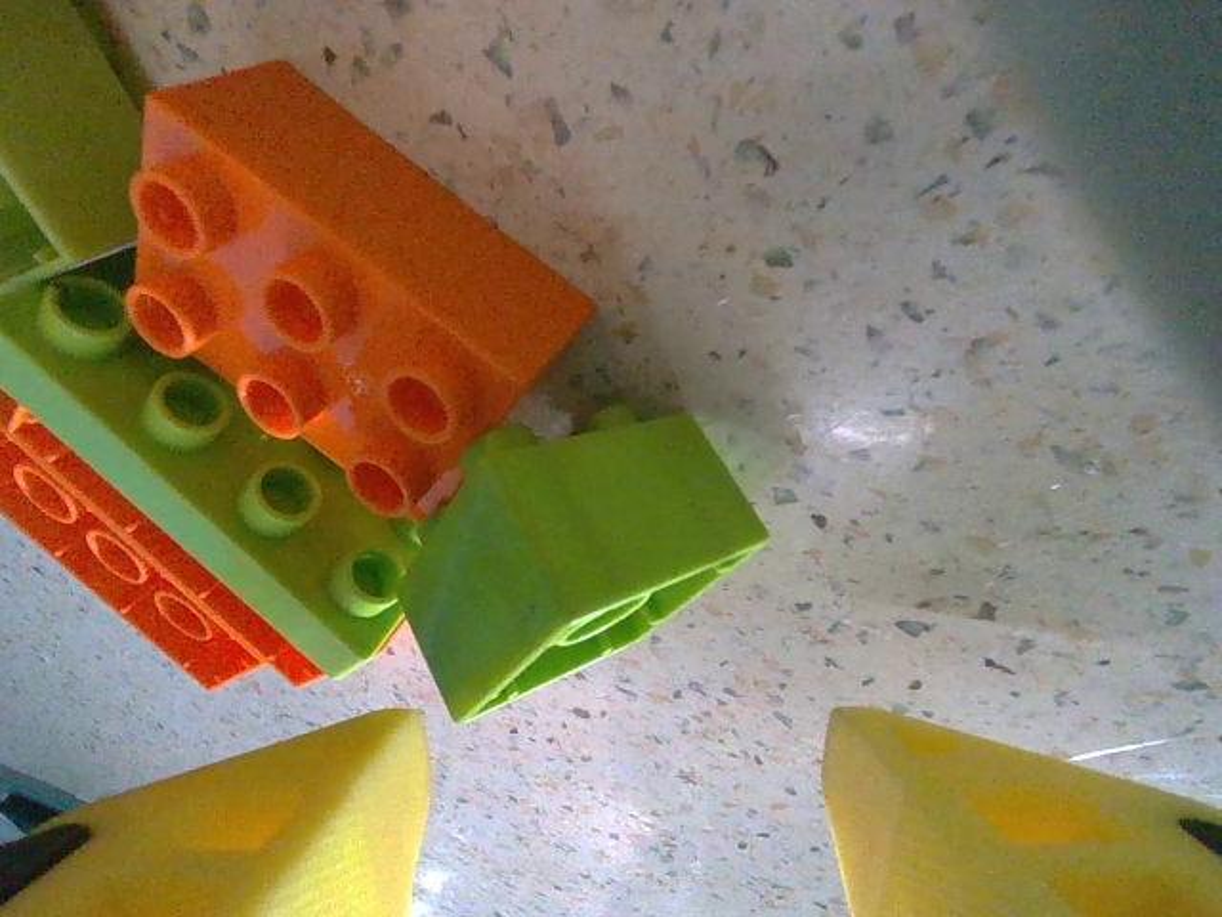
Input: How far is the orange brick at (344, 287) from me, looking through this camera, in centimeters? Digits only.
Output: 7.8
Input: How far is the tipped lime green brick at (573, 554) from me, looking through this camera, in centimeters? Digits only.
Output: 7.3
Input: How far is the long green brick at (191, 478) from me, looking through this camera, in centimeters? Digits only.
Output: 9.5
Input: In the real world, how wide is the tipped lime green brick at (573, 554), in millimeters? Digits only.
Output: 42
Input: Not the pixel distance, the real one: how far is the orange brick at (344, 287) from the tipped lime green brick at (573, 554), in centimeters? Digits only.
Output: 3.7
